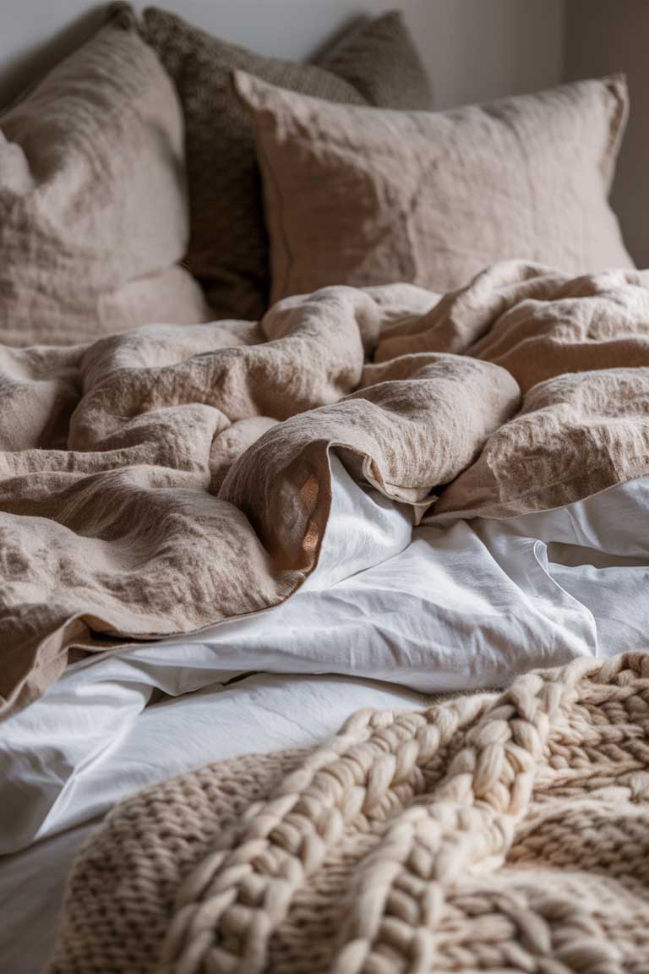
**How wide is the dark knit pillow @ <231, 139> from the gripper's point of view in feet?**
around 2 feet

